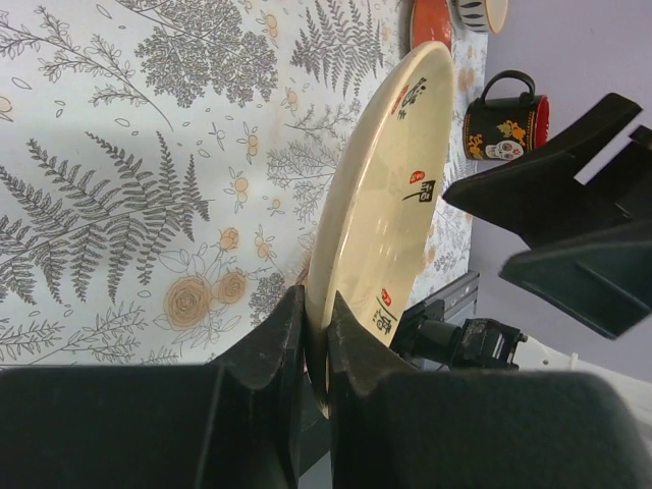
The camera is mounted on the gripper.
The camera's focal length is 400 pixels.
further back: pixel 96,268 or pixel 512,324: Pixel 512,324.
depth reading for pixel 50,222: 21.4 cm.
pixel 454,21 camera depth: 58.5 cm.
